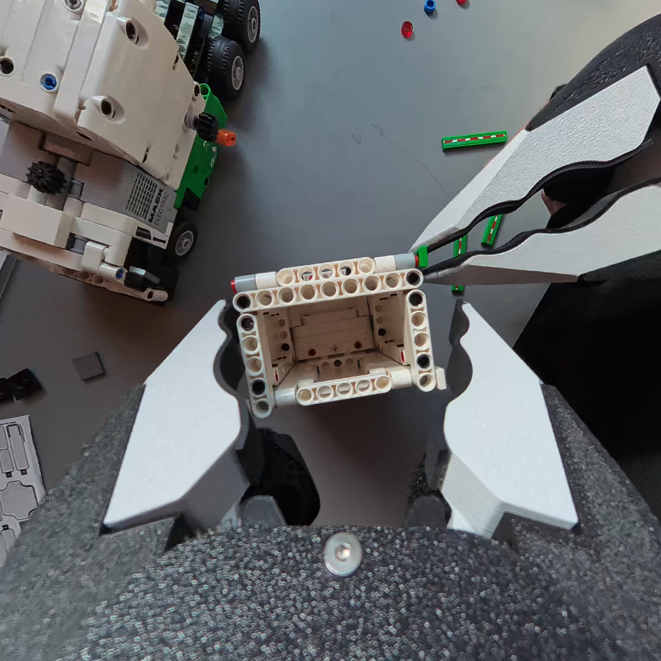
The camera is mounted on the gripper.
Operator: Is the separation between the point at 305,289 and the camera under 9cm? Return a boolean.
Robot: False
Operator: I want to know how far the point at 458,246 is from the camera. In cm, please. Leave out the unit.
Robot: 22.9
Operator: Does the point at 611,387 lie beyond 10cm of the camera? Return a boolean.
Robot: True
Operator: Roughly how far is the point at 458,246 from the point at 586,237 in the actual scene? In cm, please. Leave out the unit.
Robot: 11.4
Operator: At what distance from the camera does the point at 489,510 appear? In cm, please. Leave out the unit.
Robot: 6.0
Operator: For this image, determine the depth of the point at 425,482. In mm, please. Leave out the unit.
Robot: 238
